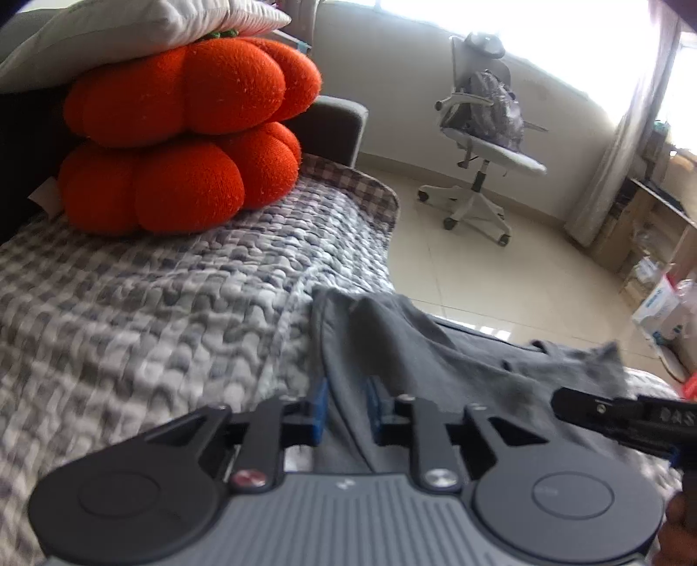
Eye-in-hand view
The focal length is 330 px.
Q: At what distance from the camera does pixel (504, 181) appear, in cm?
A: 194 centimeters
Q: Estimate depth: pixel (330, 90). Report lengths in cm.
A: 167 centimeters
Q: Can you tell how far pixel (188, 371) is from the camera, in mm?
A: 214 millimeters
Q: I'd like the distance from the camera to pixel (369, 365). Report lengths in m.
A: 0.21 meters
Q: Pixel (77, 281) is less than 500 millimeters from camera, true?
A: Yes
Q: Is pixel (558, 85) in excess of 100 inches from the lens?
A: No
